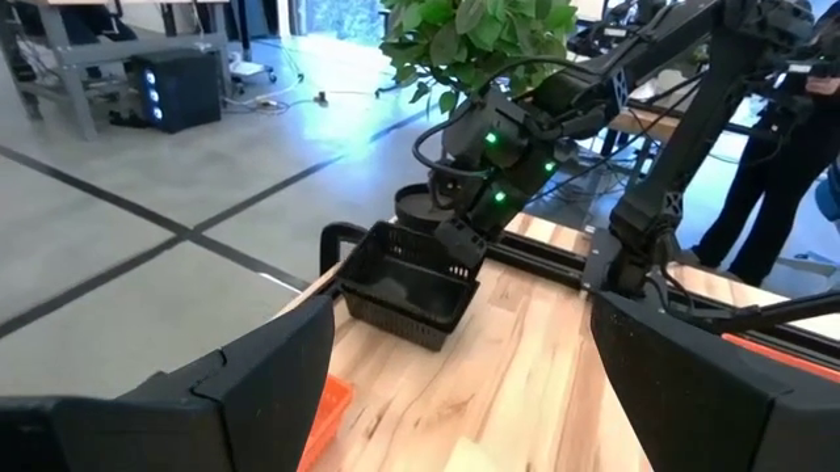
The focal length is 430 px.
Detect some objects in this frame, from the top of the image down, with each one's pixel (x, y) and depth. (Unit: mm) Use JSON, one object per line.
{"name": "green leafy plant", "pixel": [457, 45], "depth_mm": 442}
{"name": "gray workbench", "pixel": [72, 60], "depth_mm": 2570}
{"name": "black computer tower", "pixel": [179, 88], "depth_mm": 2955}

